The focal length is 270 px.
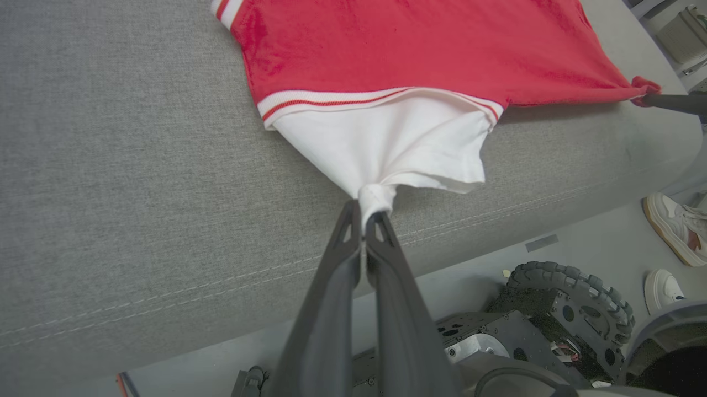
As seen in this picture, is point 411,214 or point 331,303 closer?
point 331,303

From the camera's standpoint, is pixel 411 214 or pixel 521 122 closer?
pixel 411 214

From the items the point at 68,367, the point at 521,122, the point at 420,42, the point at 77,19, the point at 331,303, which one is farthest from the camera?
the point at 521,122

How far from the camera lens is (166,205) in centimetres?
15.0

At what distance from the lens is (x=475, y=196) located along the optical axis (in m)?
0.22

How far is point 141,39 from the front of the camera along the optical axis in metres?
0.17

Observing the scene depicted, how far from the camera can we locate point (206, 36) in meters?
0.18

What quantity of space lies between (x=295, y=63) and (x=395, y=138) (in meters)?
0.09

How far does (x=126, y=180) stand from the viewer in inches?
5.72

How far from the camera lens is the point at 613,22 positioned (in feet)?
1.28

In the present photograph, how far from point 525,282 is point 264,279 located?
52.2 cm

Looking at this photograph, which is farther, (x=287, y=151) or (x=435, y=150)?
(x=287, y=151)

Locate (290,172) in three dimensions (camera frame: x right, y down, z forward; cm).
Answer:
(-4.1, -1.0, 17.5)

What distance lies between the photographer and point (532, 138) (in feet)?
0.83

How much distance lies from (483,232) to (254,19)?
0.23 m

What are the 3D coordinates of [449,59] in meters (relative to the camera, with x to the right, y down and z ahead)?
(0.083, -0.112, 0.230)

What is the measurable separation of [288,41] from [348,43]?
4.5 centimetres

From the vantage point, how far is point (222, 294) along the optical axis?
0.15 metres

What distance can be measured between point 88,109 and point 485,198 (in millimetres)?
275

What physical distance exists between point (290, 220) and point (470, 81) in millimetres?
188

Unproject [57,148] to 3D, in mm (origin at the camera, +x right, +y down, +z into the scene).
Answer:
(-160, -22, 137)

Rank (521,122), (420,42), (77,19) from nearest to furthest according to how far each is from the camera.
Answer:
(77,19) → (420,42) → (521,122)

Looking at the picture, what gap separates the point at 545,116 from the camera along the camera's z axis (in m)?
0.27
